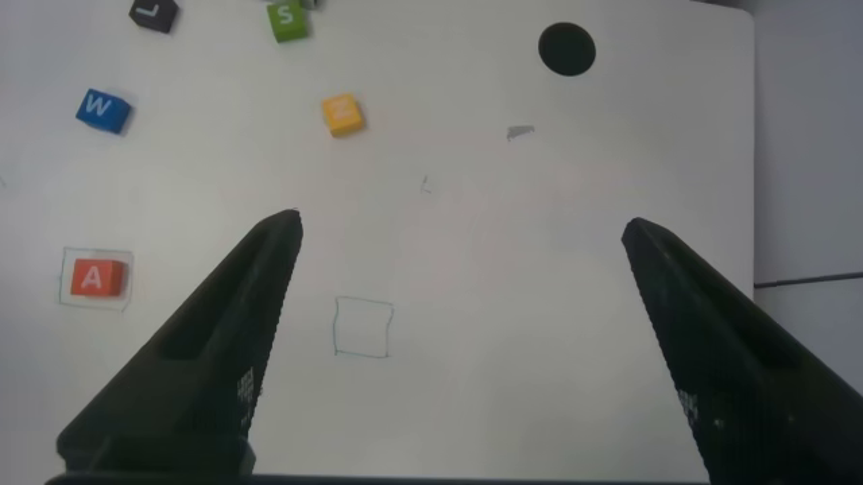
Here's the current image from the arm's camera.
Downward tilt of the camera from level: 79 degrees
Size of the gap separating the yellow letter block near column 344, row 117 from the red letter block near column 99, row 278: 208 millimetres
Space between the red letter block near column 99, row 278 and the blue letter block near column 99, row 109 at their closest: 113 millimetres
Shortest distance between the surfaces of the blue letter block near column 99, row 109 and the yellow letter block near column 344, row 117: 167 millimetres
